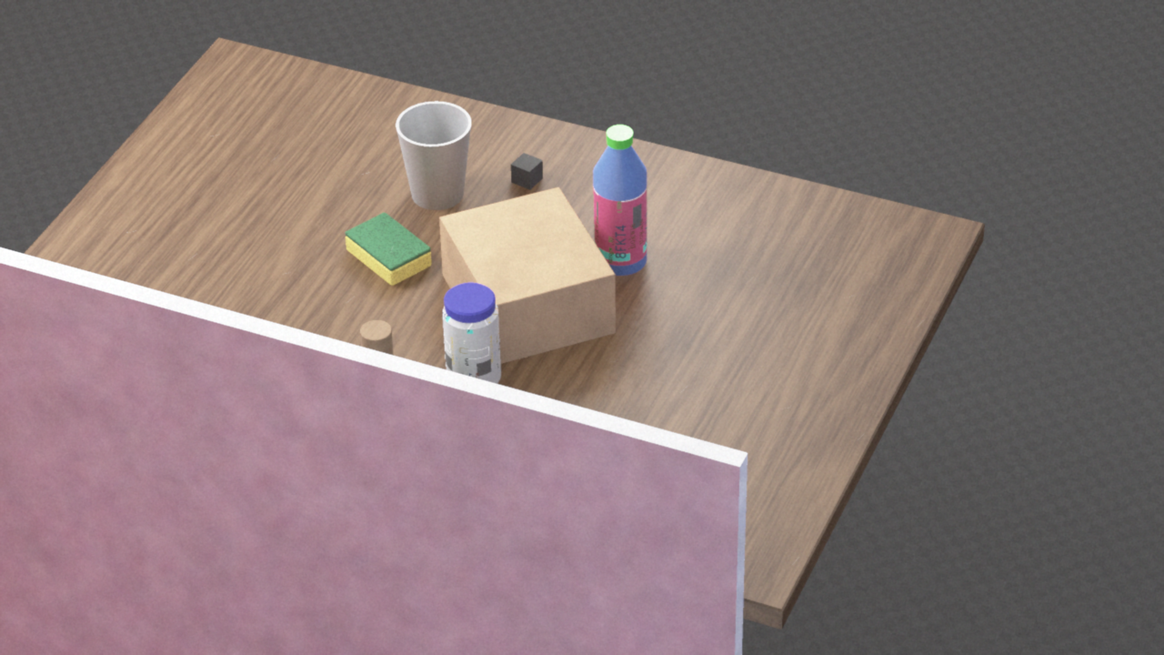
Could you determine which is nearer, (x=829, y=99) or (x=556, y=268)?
(x=556, y=268)

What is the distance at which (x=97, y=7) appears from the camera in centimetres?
519.4

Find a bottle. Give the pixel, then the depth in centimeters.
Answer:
[620,204], 344.1 centimeters

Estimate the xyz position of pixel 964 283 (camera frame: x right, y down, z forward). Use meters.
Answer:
(0.588, -0.068, 4.584)

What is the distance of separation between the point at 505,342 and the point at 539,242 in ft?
0.423

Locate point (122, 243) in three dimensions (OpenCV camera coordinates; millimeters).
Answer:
(-550, -101, 3570)

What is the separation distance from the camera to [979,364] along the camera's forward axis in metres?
4.439

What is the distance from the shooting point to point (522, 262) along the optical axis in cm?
339.1

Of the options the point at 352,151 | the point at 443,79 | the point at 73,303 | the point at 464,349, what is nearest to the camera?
the point at 73,303

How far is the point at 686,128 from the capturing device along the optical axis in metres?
4.899

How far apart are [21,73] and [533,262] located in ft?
6.285

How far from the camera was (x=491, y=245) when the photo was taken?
3.415 m

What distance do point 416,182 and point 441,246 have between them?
135mm

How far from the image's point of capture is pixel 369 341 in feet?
10.962

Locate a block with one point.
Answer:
(526,171)

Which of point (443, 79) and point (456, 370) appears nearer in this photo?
point (456, 370)

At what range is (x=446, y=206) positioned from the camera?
360.9 centimetres

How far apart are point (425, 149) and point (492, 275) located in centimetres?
23.8

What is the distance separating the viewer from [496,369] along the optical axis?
3.342 metres
